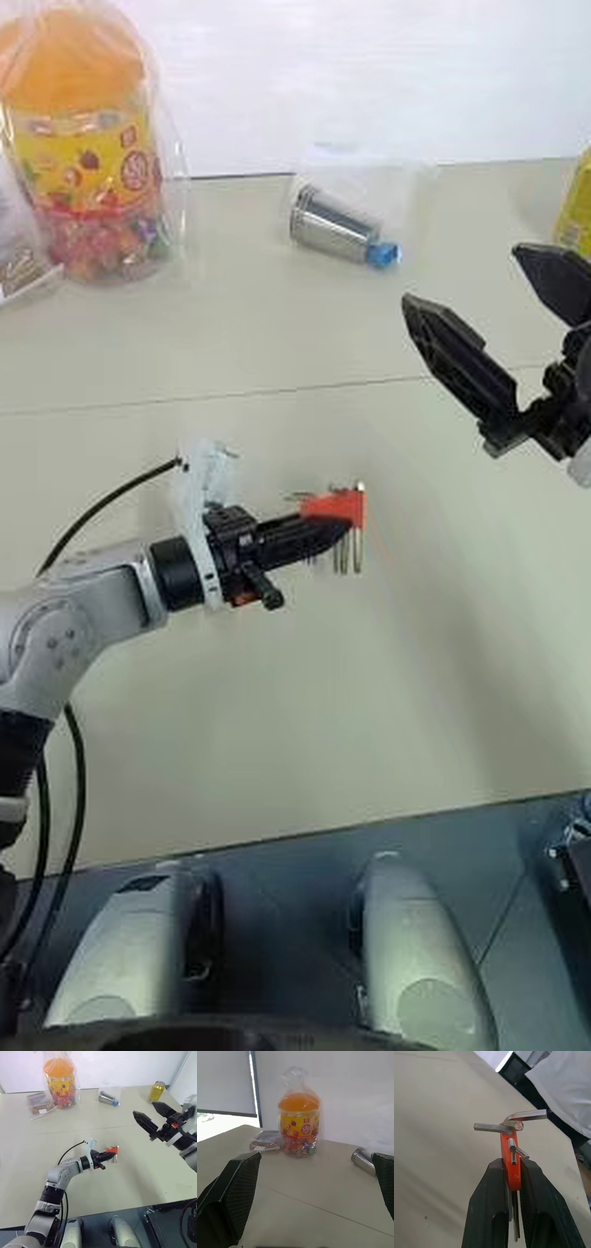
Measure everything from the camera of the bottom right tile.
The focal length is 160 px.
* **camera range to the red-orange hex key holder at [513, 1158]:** 0.079 m.
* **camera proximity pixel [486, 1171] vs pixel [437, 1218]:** Pixel [486, 1171].
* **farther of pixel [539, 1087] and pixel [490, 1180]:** Pixel [539, 1087].
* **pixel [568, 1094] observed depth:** 0.558 m.
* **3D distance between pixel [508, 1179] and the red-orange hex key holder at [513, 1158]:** 0.010 m.
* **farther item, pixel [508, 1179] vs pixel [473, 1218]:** Pixel [508, 1179].
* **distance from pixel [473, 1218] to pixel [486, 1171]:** 0.027 m.
